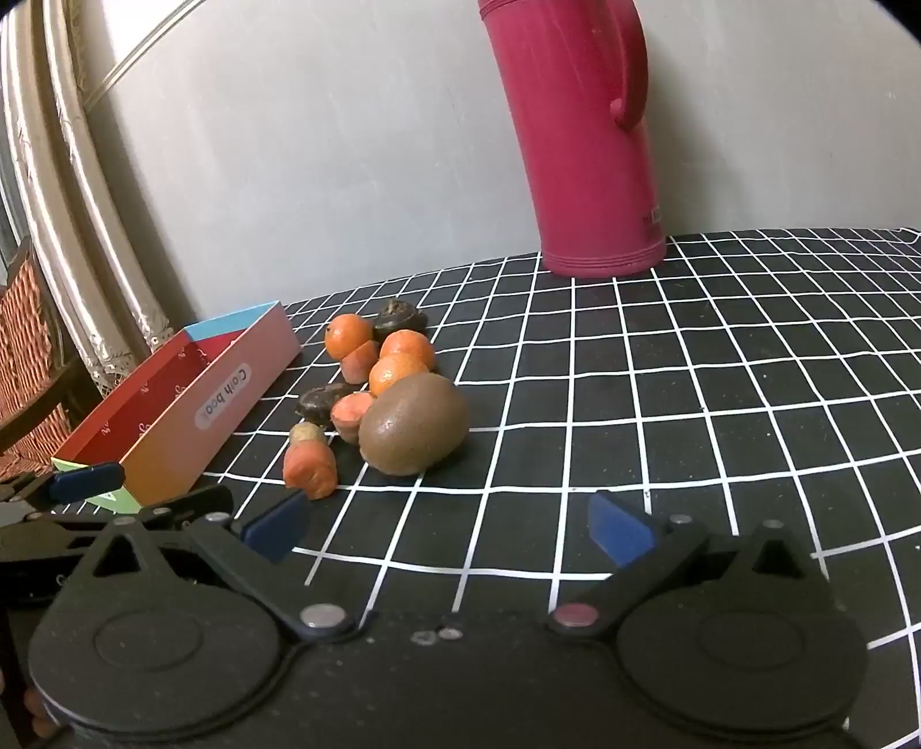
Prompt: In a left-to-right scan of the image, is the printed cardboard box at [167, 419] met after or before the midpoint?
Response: before

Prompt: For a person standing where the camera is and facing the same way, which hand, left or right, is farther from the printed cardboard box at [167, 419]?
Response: right

